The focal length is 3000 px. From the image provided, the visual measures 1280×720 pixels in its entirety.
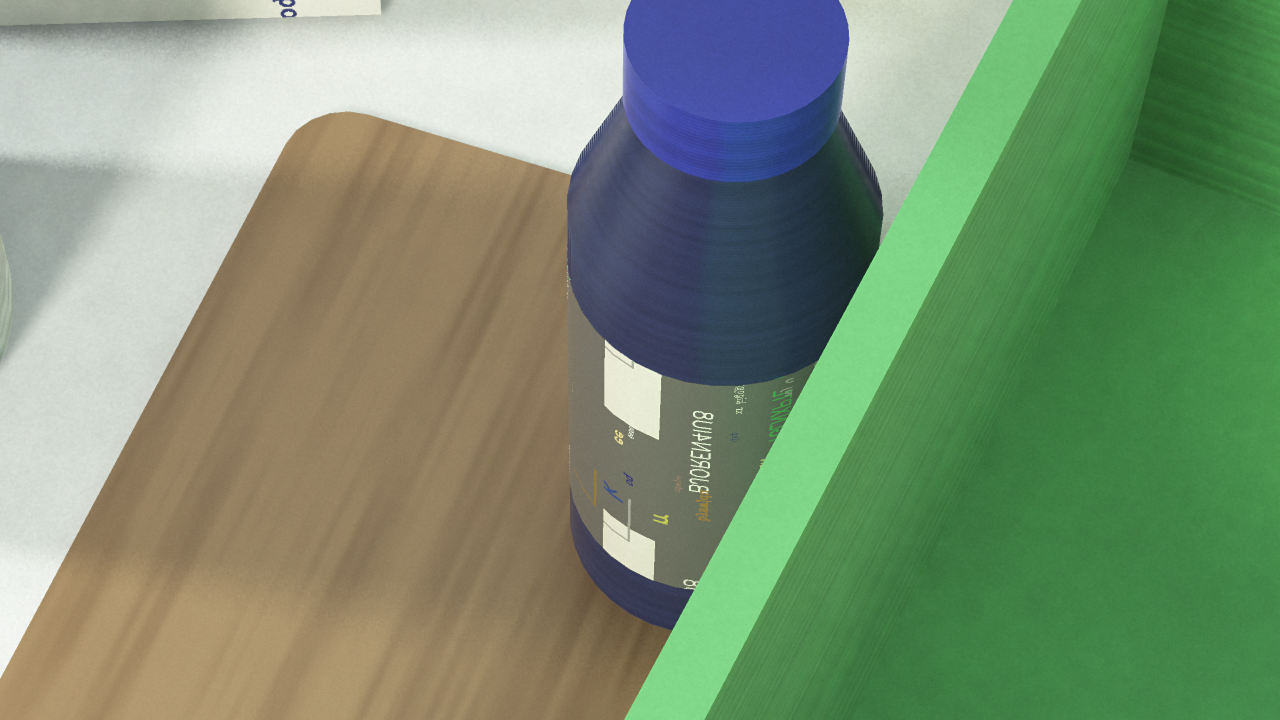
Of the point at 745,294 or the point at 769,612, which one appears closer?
the point at 769,612

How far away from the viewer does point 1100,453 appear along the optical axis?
1.665 ft

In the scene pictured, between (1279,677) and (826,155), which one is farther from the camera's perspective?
(1279,677)

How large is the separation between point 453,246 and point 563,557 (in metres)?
0.066

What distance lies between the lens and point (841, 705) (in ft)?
1.512

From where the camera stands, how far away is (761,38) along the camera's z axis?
0.396 m

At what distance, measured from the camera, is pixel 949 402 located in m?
0.443

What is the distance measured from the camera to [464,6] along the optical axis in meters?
0.564

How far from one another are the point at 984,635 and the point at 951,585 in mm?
10

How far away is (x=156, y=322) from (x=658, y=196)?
0.146 m

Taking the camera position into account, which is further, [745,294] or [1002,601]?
[1002,601]

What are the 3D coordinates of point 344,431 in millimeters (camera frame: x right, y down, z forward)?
(-50, 12, 511)

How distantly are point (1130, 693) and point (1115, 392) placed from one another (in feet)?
0.189

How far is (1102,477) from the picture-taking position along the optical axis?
1.656ft

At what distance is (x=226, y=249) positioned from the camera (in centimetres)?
53.3

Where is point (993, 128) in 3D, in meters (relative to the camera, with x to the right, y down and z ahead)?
(0.047, -0.031, 0.398)

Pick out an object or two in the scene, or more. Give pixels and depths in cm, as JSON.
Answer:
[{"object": "bottle", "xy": [704, 277], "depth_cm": 41.2}]

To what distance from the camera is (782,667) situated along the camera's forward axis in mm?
390
